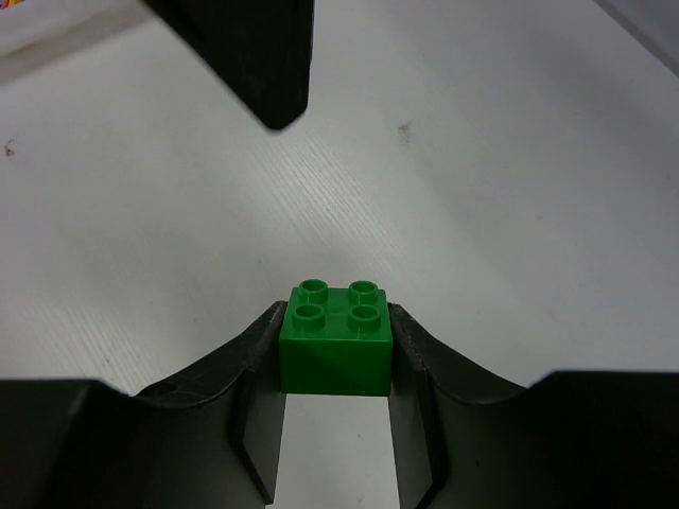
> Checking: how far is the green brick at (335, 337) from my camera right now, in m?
0.114 m
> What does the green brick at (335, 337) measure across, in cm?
3.1 cm
